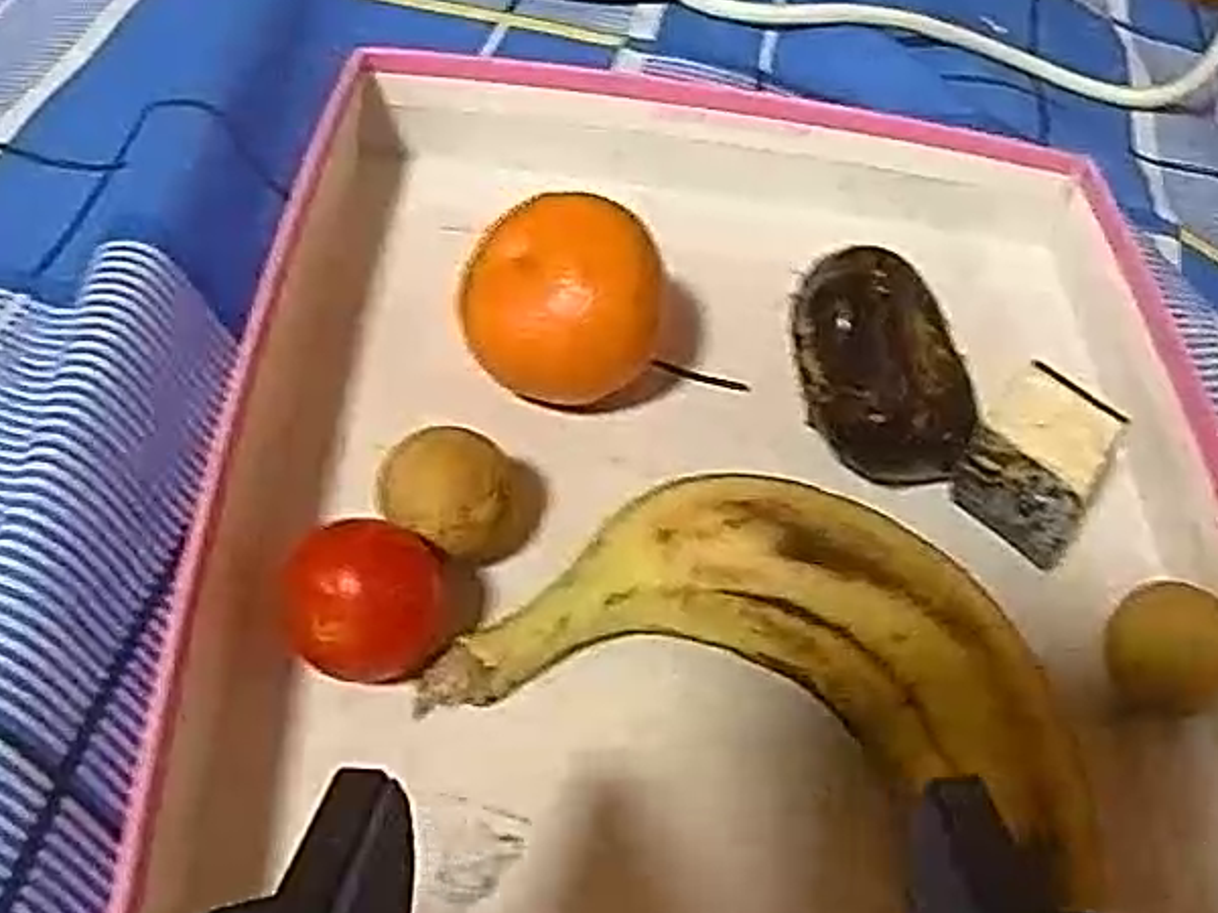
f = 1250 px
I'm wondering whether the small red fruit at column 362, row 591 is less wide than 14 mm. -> no
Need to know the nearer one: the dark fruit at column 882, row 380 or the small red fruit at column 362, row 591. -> the small red fruit
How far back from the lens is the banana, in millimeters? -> about 201 mm
